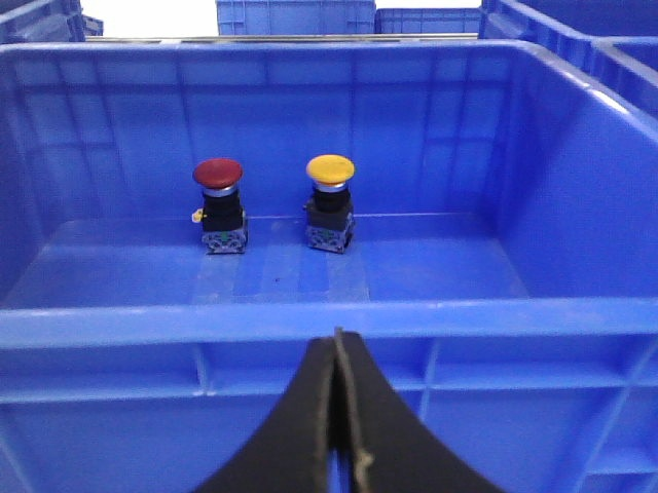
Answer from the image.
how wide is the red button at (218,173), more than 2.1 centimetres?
Yes.
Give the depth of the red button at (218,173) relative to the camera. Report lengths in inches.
15.2 inches.
